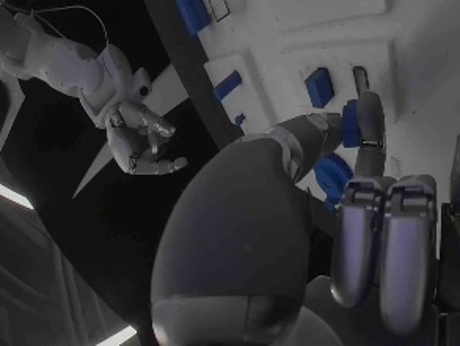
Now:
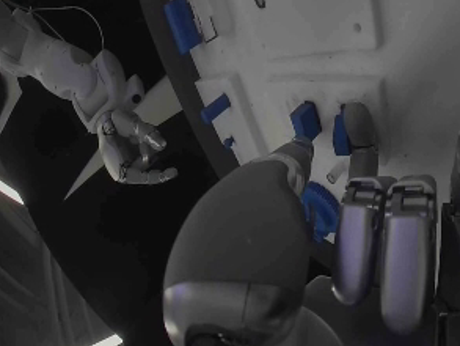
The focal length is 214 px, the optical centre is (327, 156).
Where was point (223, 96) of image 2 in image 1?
[234, 73]
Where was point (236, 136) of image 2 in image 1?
[246, 112]
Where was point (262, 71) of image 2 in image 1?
[275, 44]
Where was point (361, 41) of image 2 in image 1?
[372, 6]
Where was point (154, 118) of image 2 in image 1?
[162, 107]
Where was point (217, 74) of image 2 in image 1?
[227, 53]
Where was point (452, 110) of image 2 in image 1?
[456, 66]
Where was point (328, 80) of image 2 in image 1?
[341, 46]
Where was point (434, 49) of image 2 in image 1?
[437, 11]
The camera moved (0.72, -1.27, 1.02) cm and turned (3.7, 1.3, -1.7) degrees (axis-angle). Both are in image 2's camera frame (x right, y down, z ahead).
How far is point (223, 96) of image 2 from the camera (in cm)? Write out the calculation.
Match in image 1: (234, 73)
Lens distortion: too large to triangulate
Depth by eye ≈ 24.1 cm
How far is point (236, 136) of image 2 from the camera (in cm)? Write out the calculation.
Match in image 1: (246, 112)
Lens distortion: too large to triangulate
Depth by eye ≈ 28.9 cm
